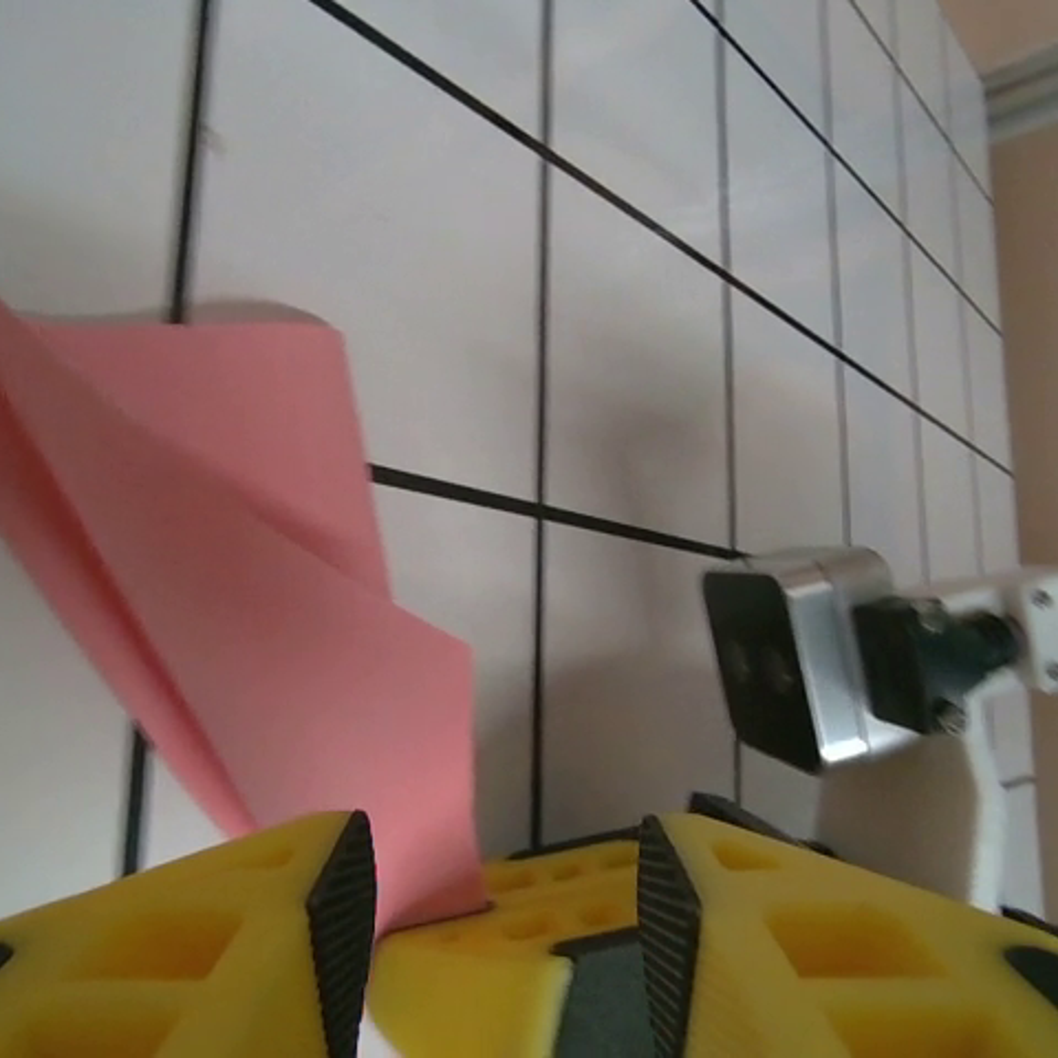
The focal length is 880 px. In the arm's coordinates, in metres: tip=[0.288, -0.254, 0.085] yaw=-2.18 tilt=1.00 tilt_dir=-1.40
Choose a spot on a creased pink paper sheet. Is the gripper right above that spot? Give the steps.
Creased pink paper sheet: at (173, 479)
Spot straight below the gripper: (161, 791)
Error right in the image ≈ -0.002 m
Error up in the image ≈ 0.052 m
Image right, in the arm's axes = (cos(yaw), sin(yaw)) = (cos(-2.18), sin(-2.18)) = (-0.572, -0.820)
Image up, in the arm's axes = (-sin(yaw), cos(yaw)) = (0.820, -0.572)
Move = error right × image right + error up × image up = -0.002 × (-0.572, -0.820) + 0.052 × (0.820, -0.572) = (0.044, -0.028) m
Goal = tip + move = (0.288, -0.254) + (0.044, -0.028) = (0.332, -0.282) m
Distance to move = √(0.044² + (-0.028)²) = 0.052 m
Lined up (within 0.02 m)? 0.052 ≥ 0.02, so no
